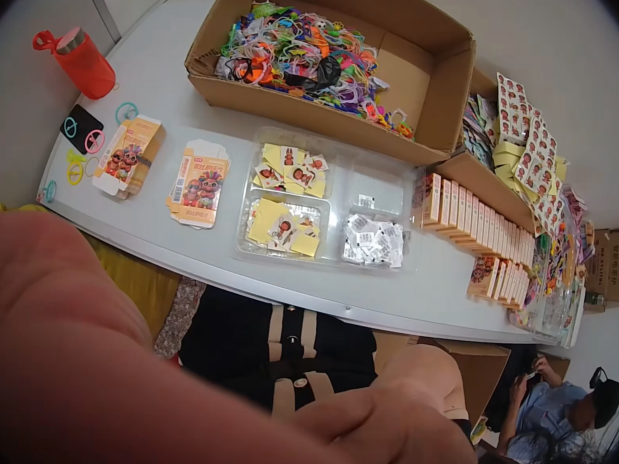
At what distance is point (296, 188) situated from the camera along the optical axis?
1.311 feet

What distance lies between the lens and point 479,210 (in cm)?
42.9

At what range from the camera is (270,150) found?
0.395 metres

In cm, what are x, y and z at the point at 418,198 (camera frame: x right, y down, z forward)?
(21.1, -6.6, 43.9)

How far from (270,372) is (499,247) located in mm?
536

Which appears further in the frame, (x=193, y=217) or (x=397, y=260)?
(x=397, y=260)

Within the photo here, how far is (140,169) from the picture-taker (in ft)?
1.095

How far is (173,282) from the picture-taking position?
35.19 inches

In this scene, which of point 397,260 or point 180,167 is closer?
point 180,167

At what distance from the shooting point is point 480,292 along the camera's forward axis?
444 millimetres

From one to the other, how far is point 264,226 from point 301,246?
0.068m

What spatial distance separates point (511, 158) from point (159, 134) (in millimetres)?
706

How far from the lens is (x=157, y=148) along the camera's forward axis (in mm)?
362

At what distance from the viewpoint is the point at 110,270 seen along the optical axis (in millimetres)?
504

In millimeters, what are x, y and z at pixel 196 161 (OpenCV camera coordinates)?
(-194, -123, 376)

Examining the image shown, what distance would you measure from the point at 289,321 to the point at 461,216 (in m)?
0.380

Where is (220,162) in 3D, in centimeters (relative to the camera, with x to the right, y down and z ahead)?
(-15.2, -11.8, 38.7)

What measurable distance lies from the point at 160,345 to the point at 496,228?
1357 millimetres

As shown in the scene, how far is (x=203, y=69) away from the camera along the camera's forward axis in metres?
0.294

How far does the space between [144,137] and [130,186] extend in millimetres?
85
